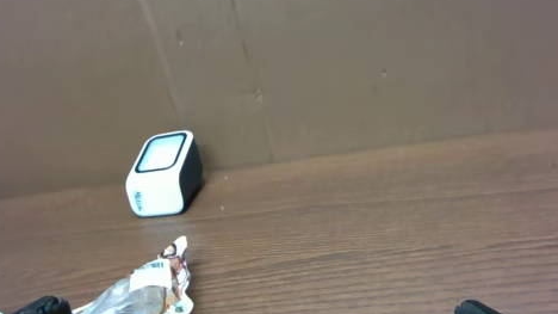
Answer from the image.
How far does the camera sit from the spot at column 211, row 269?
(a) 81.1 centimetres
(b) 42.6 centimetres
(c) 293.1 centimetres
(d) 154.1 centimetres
b
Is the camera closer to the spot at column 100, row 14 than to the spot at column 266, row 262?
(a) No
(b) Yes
a
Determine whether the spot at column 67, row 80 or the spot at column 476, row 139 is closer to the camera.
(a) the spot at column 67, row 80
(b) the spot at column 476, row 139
b
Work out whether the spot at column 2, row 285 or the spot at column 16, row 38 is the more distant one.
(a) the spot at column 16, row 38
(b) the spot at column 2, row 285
a
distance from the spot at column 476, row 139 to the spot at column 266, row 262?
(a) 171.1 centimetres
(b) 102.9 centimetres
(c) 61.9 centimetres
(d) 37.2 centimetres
d
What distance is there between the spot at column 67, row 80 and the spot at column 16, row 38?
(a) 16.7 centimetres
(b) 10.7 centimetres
b
